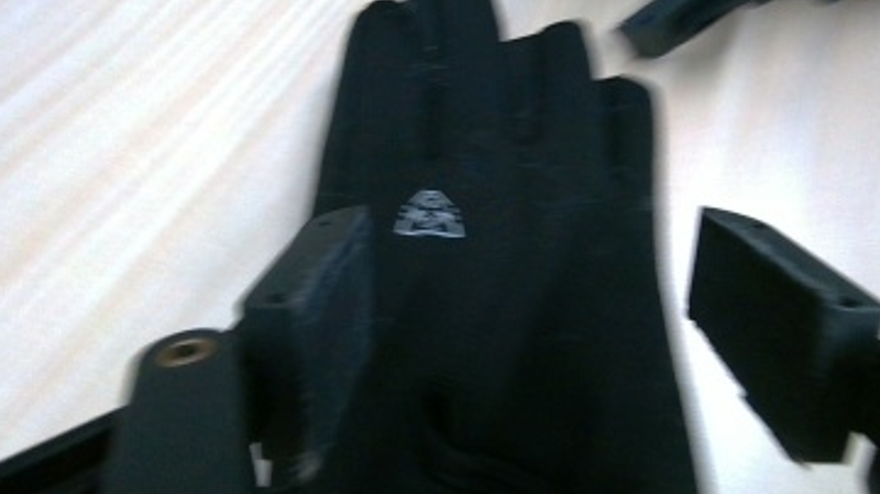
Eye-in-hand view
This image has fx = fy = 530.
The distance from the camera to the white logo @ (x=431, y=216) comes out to 17 cm.
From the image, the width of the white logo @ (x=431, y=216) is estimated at 2 cm.
